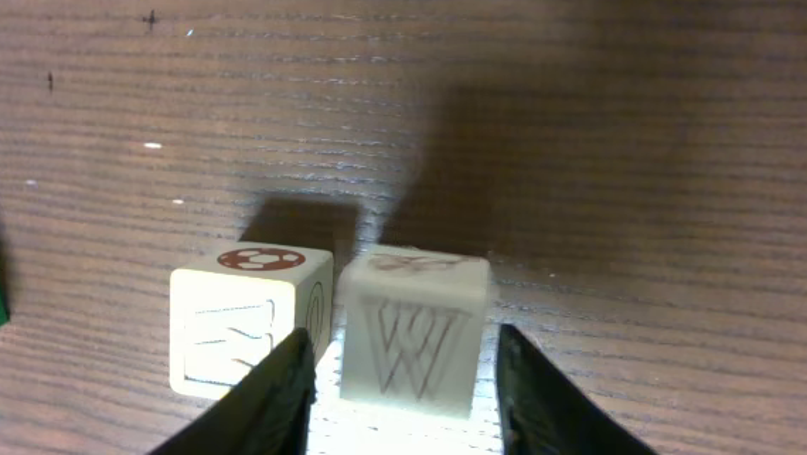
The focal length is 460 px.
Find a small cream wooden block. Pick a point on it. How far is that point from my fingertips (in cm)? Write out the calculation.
Where the fingertips would meet: pixel (395, 366), depth ≈ 9.5 cm
Small cream wooden block: pixel (251, 292), depth ≈ 10.0 cm
Forward = object depth - fingertip depth = 10.0 - 9.5 = 0.5 cm
Right of the fingertips ≈ -3.1 cm
Down from the fingertips ≈ -1.4 cm
Distance = sqrt(forward^2 + right^2 + down^2) = sqrt(0.5^2 + (-3.1)^2 + (-1.4)^2) = 3.4 cm
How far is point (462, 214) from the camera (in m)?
0.121
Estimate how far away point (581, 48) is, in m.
0.112
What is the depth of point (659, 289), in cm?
11.5
